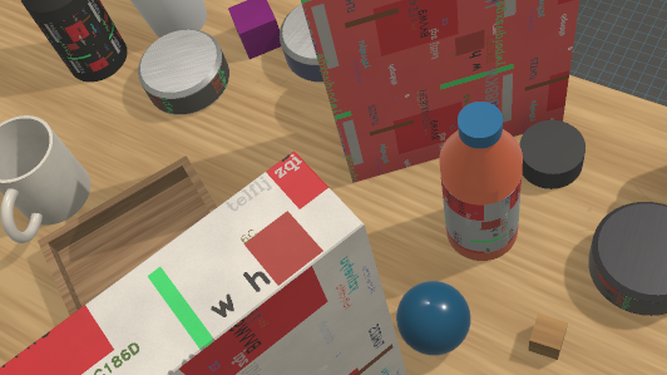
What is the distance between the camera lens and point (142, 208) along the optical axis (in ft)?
2.445

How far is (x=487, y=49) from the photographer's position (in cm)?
61.1

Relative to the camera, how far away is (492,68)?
632 millimetres

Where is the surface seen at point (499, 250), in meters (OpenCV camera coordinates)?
(0.135, 0.051, 0.654)

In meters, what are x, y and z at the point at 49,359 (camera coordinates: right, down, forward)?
(-0.127, 0.077, 0.358)

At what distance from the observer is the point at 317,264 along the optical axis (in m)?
0.364

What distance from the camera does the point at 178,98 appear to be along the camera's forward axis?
0.770m

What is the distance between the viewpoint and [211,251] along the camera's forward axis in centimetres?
37.3

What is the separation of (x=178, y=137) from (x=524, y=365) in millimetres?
388

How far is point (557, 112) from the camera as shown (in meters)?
0.704

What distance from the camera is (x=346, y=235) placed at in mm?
365

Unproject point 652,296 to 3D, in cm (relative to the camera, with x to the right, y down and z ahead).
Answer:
(23.5, 8.0, 59.3)

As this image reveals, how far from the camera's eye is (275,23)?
0.792 metres
